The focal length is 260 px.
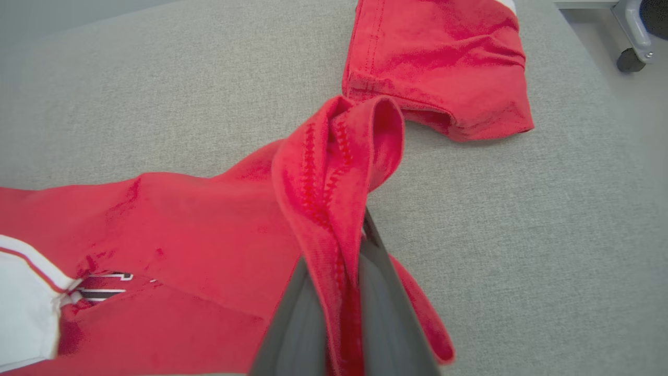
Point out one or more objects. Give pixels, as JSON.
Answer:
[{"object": "red hem", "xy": [334, 172]}]

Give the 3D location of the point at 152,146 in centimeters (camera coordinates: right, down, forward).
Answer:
(-17.0, -3.8, 24.0)

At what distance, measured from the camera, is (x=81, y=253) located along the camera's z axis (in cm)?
19.7

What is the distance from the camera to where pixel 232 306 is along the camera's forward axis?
0.179 metres

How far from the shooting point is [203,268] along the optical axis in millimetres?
186

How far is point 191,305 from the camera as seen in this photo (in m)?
0.186

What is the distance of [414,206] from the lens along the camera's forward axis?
20.7 cm

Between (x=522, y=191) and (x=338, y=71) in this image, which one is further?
(x=338, y=71)

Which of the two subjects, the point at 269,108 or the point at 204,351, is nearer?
the point at 204,351

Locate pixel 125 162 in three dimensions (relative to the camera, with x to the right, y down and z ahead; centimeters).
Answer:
(-19.5, -2.3, 23.7)

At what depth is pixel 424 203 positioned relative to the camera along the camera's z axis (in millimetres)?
206

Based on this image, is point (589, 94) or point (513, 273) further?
point (589, 94)

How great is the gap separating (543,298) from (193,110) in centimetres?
33.8

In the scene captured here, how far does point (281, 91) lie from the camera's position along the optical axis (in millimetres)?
248

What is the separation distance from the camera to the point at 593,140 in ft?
0.706

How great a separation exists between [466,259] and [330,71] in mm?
206

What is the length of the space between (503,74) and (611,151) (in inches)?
4.82
